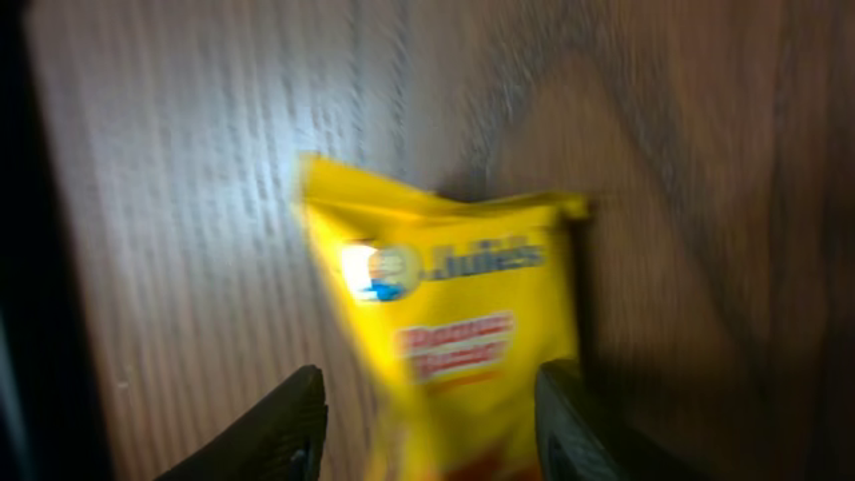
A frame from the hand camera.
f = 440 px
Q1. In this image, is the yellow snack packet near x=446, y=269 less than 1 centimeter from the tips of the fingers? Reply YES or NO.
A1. NO

